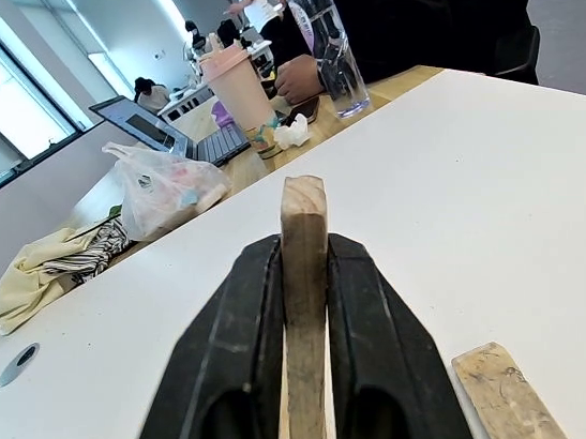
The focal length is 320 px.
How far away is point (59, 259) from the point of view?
0.568m

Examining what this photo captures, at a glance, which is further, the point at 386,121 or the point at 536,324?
the point at 386,121

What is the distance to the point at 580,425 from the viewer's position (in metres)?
0.122

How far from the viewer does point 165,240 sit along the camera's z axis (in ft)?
1.543

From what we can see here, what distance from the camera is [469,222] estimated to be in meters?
0.237

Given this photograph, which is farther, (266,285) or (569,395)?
(569,395)

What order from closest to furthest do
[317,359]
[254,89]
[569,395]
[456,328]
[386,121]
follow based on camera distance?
[317,359] → [569,395] → [456,328] → [386,121] → [254,89]

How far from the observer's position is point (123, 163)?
0.559 m

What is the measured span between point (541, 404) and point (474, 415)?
0.027 meters

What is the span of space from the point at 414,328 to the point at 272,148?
57.2 centimetres

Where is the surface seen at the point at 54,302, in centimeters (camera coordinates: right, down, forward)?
(-35.5, 12.4, 48.7)

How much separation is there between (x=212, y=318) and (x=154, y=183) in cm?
53.1

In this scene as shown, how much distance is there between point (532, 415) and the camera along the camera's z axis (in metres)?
0.127

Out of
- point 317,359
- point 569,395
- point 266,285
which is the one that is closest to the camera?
point 266,285

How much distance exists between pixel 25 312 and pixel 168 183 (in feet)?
0.983

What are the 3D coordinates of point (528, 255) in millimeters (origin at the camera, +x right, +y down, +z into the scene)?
(143, 22, 195)

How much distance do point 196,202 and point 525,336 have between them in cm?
47.9

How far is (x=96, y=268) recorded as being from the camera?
1.873 ft

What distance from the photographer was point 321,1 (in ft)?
1.601

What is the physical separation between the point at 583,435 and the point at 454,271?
4.10 inches

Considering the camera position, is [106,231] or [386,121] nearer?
[386,121]

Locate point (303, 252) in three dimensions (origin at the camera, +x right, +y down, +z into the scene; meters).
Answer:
(0.003, 0.008, 0.084)

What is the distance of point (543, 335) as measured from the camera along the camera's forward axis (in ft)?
0.507
